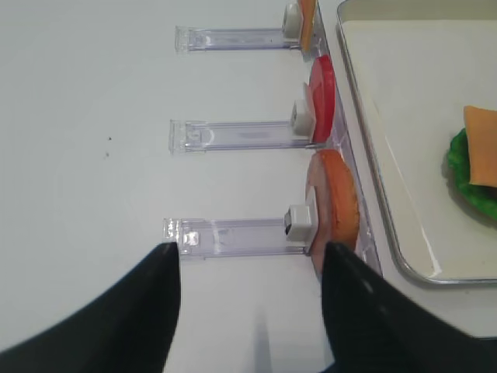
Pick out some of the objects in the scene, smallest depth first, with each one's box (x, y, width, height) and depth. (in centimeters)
1. orange toy cheese slice: [306, 149, 54, 124]; 26.1 cm
2. green toy lettuce: [447, 129, 50, 92]; 34.1 cm
3. orange toy cheese slice: [464, 106, 33, 82]; 34.9 cm
4. orange toy cheese slice: [299, 0, 18, 51]; 43.9 cm
5. white tray: [339, 0, 158, 284]; 45.8 cm

